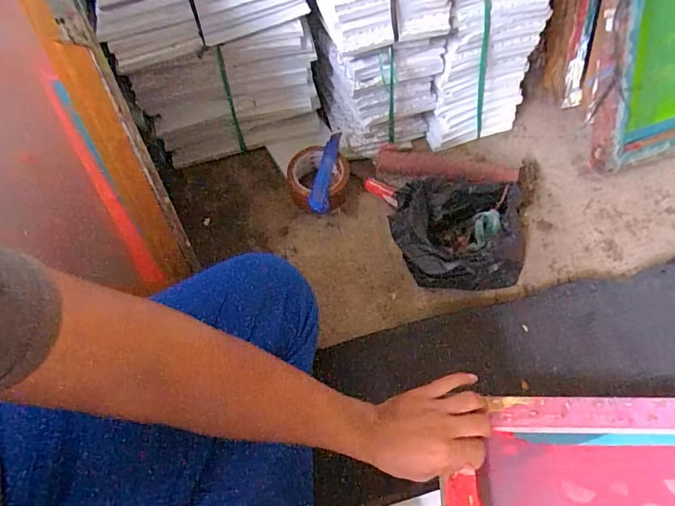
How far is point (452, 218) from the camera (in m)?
0.617
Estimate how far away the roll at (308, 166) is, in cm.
76.7
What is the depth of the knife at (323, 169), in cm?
77.1
